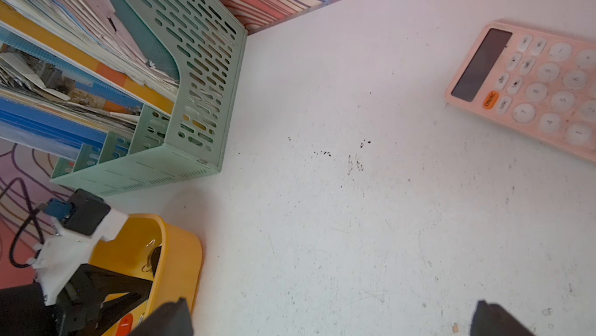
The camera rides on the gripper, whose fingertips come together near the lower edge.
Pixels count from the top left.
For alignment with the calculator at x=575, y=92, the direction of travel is right.
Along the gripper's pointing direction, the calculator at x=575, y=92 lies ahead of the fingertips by 17.1 cm.
